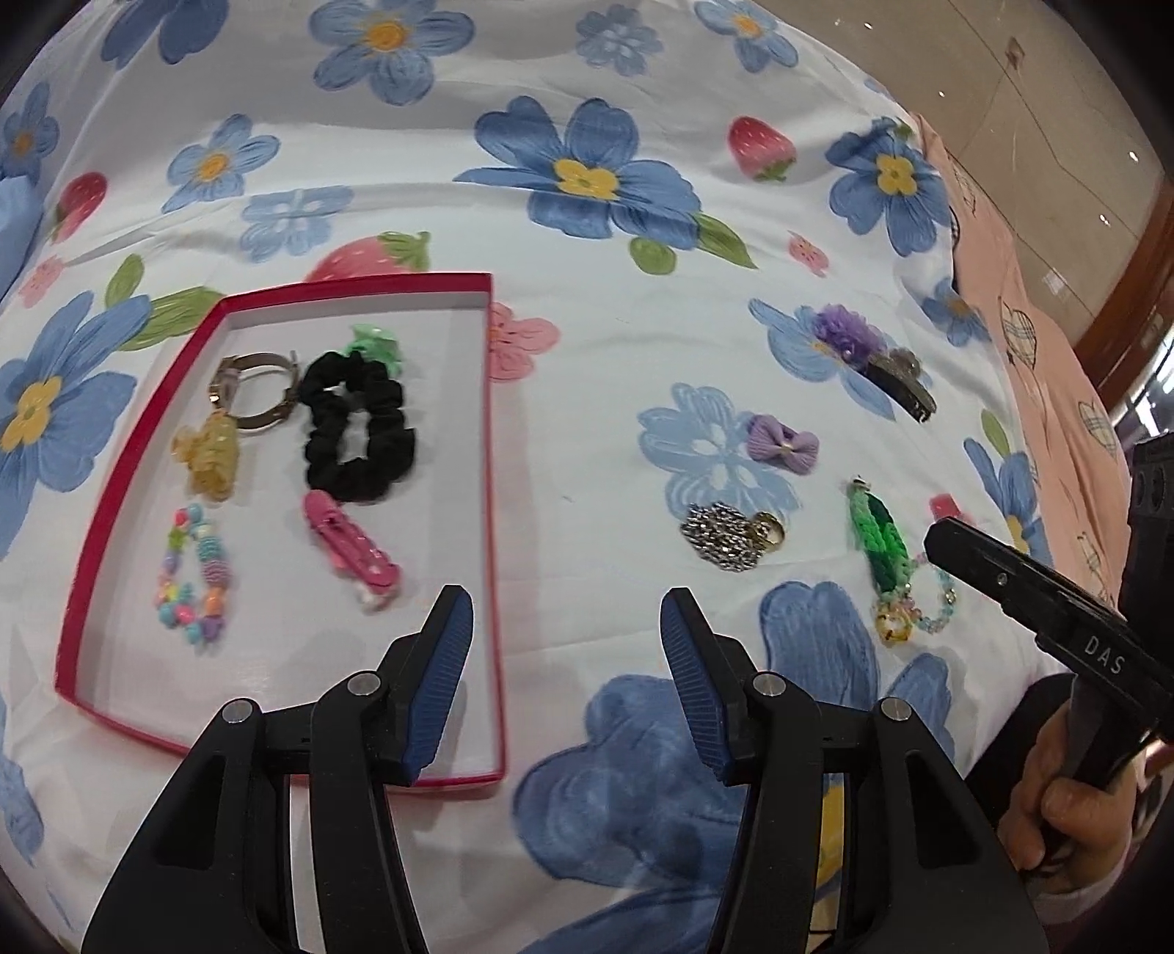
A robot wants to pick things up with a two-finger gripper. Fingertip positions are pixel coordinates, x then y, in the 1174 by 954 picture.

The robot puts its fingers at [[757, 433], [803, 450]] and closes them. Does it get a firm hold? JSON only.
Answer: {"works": false, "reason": "too_narrow"}

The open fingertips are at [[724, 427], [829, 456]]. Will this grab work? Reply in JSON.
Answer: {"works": true}

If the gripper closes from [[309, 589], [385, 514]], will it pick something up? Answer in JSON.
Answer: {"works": true}

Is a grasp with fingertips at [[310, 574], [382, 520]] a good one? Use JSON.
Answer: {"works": true}

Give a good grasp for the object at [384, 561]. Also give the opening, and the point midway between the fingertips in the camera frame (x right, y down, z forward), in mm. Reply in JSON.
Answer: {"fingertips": [[313, 581], [384, 522]], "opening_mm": 42, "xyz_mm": [-94, 29, 179]}

